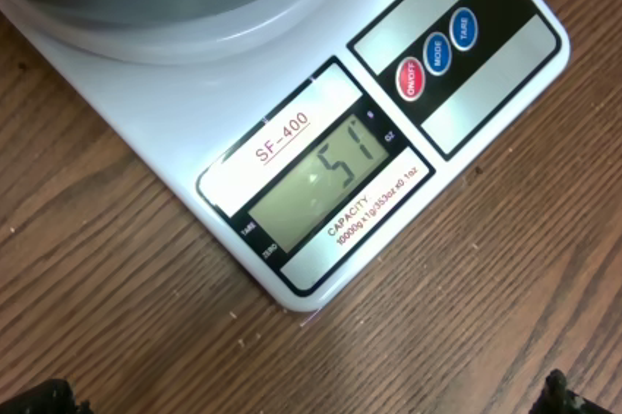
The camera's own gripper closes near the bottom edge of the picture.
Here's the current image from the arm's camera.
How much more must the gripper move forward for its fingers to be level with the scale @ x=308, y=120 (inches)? Something like 3.8 inches.
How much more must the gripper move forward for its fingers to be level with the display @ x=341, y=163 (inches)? Something like 3.6 inches.
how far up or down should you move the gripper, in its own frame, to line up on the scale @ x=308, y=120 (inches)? The gripper's vertical error to the scale @ x=308, y=120, expressed in its own frame, is 1.4 inches up.
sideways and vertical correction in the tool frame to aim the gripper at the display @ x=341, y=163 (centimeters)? It's 1.1 centimeters to the right and 2.3 centimeters up in the gripper's frame.
